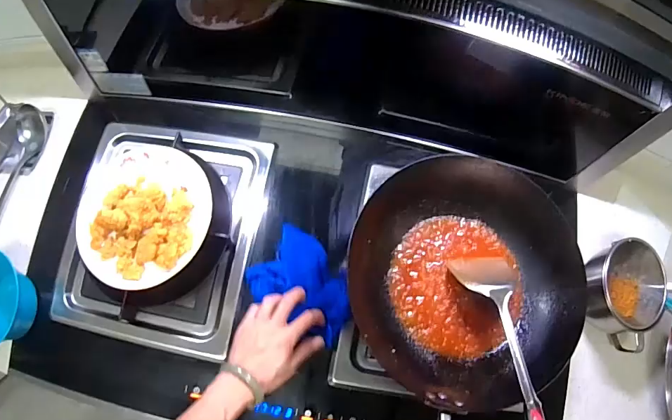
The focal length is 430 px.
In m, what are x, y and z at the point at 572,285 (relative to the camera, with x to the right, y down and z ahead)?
(0.315, 0.092, 0.509)

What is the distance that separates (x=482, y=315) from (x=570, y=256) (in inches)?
5.85

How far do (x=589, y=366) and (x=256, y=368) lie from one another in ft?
1.730

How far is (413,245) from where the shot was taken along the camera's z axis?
579 mm

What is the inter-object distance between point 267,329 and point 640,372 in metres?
0.643

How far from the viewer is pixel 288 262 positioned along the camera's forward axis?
599 mm

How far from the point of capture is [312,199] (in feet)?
2.112

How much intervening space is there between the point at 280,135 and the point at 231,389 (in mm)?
401

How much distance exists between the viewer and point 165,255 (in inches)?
21.09

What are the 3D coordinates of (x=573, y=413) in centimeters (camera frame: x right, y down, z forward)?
(38.1, 31.5, 55.9)

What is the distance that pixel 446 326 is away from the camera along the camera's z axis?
548 millimetres

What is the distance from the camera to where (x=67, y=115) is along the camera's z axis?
670 millimetres

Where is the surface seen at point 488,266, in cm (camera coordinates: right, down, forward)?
(21.0, 7.4, 56.5)

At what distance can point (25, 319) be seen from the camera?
0.516 metres

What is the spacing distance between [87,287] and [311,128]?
1.432 feet

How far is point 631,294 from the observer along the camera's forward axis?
1.835ft

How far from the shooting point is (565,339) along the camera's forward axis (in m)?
0.488
